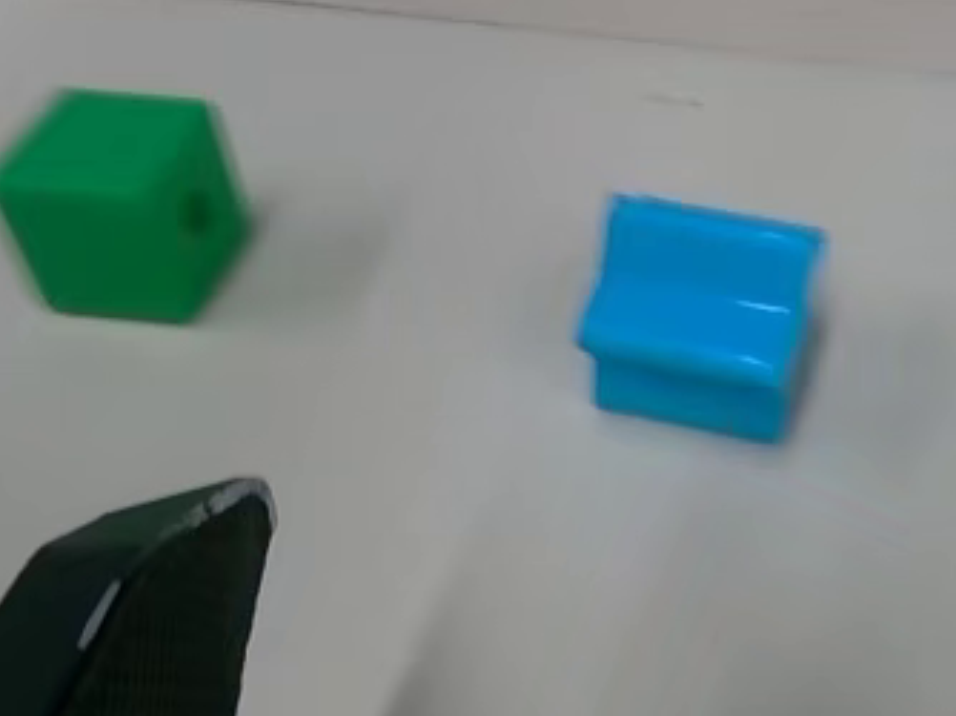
What's the actual width across the blue block?
[A] 2.2 inches
[B] 0.4 inches
[C] 0.7 inches
[D] 1.3 inches

[D] 1.3 inches

